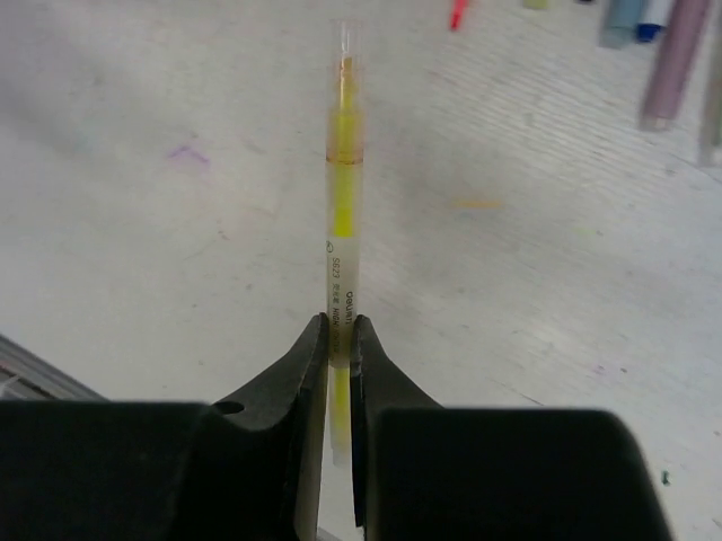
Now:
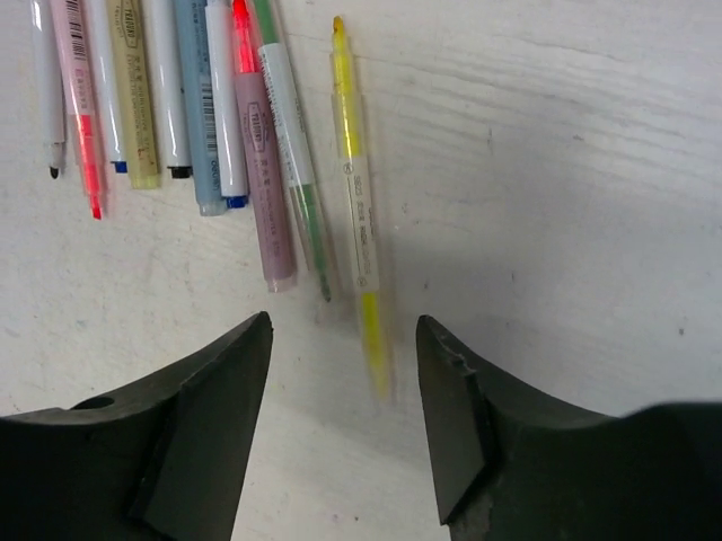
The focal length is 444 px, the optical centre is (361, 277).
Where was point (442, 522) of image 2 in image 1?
on the gripper
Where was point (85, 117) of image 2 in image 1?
out of view
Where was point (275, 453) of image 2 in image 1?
[559, 300]
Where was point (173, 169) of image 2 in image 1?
out of view
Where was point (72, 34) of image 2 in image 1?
out of view
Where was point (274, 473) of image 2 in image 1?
[547, 321]
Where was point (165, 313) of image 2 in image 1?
[486, 144]
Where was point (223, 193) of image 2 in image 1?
[646, 19]
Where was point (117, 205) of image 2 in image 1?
[475, 20]
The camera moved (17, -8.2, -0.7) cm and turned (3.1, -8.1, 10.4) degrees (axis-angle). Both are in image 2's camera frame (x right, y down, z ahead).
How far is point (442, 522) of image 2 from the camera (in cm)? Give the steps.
In image 1: it moves with the camera, so can't triangulate
Depth ≈ 10.9 cm
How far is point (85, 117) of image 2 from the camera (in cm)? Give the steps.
In image 1: out of view, so can't triangulate
Depth ≈ 18.7 cm
